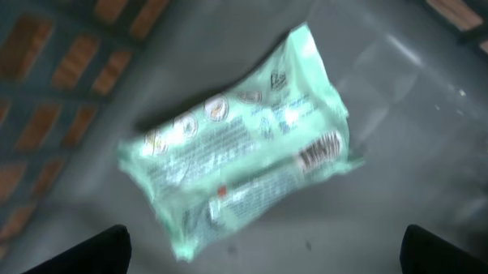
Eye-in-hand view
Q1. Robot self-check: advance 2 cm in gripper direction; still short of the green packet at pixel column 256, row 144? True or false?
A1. True

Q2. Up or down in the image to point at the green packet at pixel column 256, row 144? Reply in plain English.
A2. Go up.

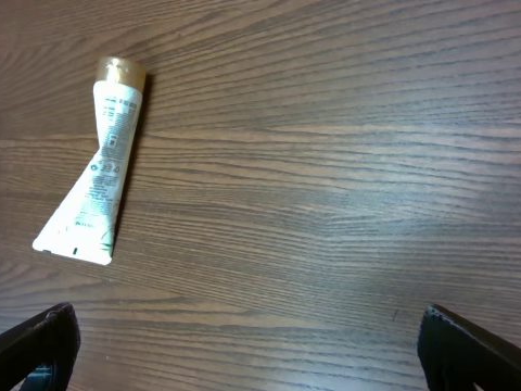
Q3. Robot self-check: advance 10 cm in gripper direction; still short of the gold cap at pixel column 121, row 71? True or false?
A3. True

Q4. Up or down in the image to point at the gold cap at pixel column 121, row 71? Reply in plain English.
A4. Go up.

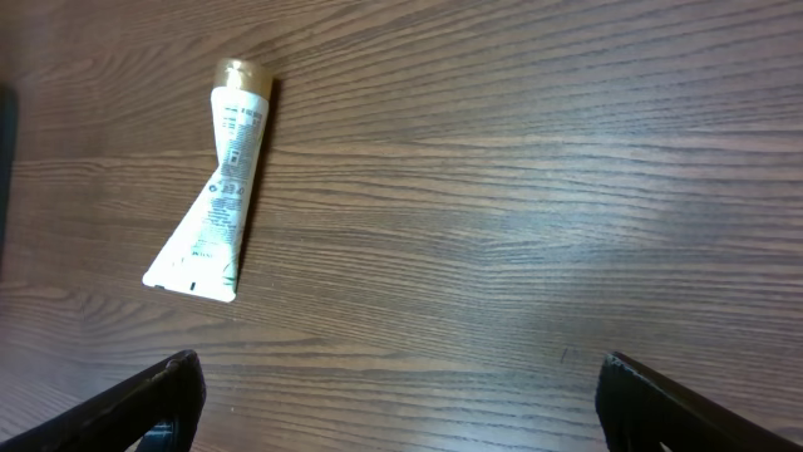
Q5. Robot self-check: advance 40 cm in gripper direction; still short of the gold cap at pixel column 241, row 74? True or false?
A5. False

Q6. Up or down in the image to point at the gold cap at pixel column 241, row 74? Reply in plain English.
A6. Go up.

